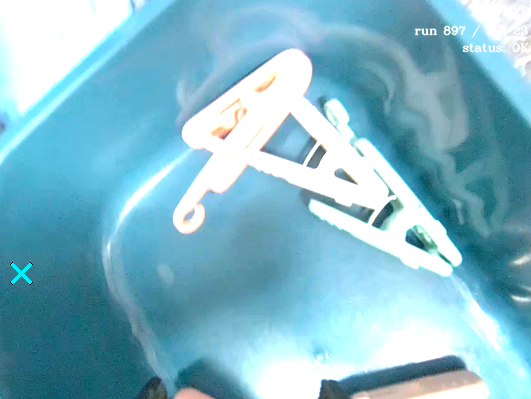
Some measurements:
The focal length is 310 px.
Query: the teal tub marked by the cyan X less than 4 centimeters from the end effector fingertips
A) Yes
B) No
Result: B)
